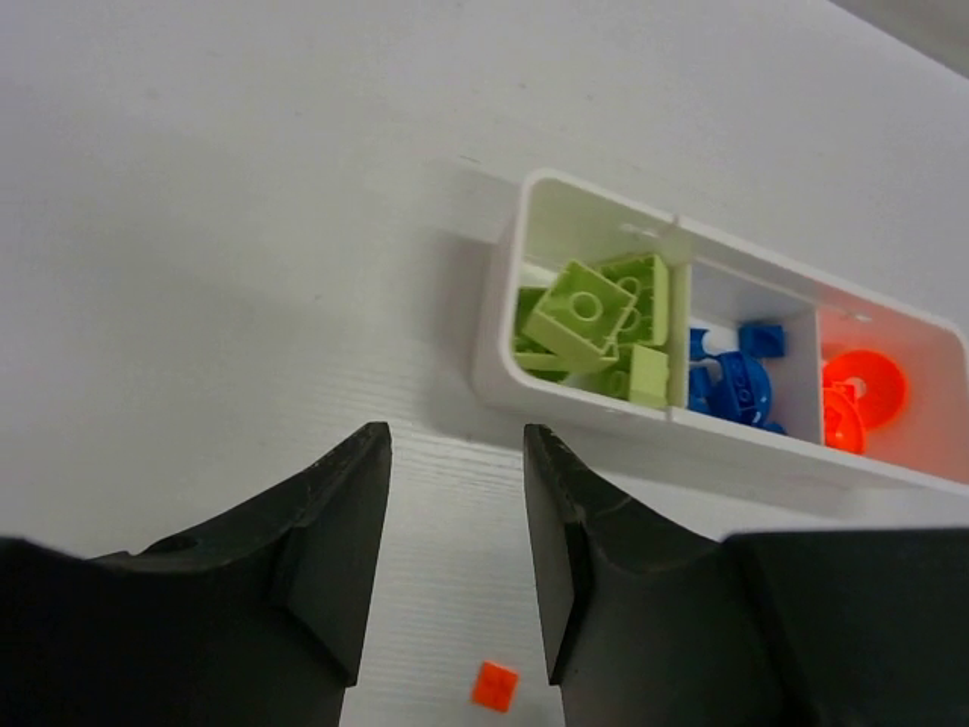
Hey, is the tiny blue lego at [762, 340] within 13 cm of your fingertips right now? (yes/no) No
